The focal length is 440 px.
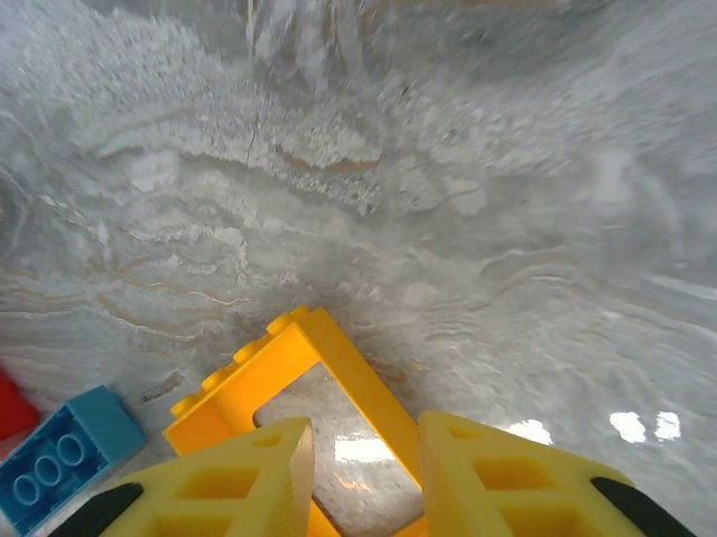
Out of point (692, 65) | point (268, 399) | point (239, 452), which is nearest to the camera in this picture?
point (239, 452)

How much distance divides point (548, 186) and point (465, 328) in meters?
0.056

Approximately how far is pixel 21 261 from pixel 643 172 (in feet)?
0.833

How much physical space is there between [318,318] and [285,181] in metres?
0.053

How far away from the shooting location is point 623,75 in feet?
0.447

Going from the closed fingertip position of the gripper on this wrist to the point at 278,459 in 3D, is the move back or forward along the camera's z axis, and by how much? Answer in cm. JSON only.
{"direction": "back", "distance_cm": 2.2}

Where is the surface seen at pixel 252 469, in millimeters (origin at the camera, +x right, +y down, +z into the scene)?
(-17, 32, 70)

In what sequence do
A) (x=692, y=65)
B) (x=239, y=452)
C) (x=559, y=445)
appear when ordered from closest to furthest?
1. (x=239, y=452)
2. (x=692, y=65)
3. (x=559, y=445)

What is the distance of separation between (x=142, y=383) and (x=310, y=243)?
0.100 m

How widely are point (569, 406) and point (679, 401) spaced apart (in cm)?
3.4

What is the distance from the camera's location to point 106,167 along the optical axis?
0.183m

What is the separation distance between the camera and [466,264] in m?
0.153

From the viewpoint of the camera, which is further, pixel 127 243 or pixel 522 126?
pixel 127 243

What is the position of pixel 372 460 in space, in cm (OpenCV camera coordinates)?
(0.5, 7.4, 16.9)

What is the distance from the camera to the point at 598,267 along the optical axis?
14.3 centimetres

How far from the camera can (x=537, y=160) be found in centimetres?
14.4

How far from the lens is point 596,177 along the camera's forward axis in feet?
0.462

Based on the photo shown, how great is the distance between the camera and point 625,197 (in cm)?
13.9

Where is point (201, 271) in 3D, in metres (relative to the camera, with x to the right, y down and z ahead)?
(-0.065, 0.001, 0.178)

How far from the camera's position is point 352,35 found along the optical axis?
0.506 feet

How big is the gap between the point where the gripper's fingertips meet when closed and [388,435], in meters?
0.052

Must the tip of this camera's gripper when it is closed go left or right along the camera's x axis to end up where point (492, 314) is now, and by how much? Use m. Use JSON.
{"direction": "right", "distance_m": 0.045}

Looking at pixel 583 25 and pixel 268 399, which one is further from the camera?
pixel 268 399

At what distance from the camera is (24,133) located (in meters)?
0.191

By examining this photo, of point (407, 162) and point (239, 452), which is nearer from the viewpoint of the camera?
point (239, 452)

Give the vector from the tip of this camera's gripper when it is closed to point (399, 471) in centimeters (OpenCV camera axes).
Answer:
(1.4, 4.2, 7.3)

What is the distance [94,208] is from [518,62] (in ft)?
0.580
